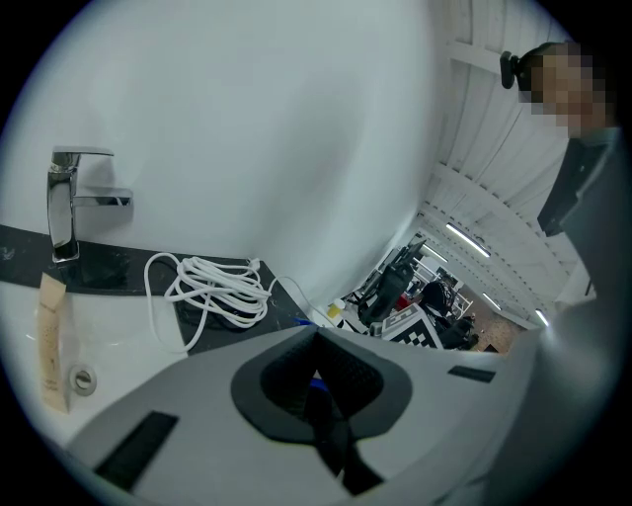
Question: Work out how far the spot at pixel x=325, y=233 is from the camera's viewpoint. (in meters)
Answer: 0.999

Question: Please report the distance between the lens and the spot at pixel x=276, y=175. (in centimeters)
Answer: 49.4

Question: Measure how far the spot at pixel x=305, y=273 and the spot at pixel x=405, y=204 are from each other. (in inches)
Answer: 87.2

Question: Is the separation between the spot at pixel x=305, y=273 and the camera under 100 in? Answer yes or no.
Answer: yes

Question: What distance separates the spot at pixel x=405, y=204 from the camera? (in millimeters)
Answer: 2287

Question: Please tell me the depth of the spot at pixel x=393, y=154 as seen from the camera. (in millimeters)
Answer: 980

